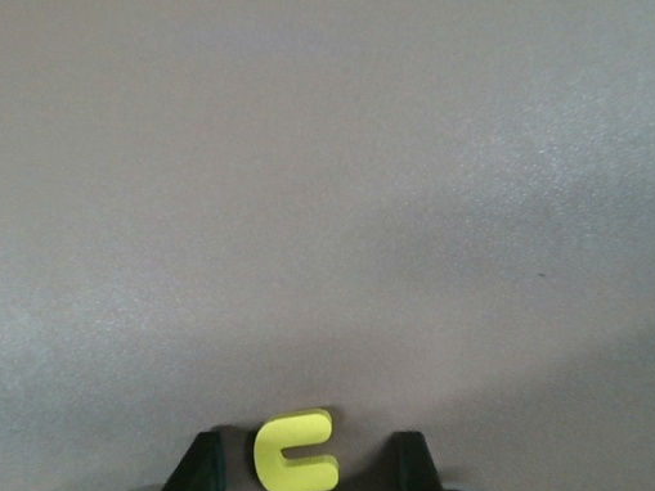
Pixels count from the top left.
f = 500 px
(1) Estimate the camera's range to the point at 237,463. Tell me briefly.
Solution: Maybe 0.15 meters.
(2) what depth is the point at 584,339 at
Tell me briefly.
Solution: Close to 0.15 meters.
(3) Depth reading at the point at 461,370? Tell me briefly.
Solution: 0.15 meters, roughly.
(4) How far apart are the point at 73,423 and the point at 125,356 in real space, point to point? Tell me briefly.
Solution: Around 0.03 meters, point to point.
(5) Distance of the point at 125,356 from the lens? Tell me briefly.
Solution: Maybe 0.16 meters.
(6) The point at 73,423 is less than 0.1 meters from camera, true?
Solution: No.
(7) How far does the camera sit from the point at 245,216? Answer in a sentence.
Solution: Its depth is about 0.16 meters.
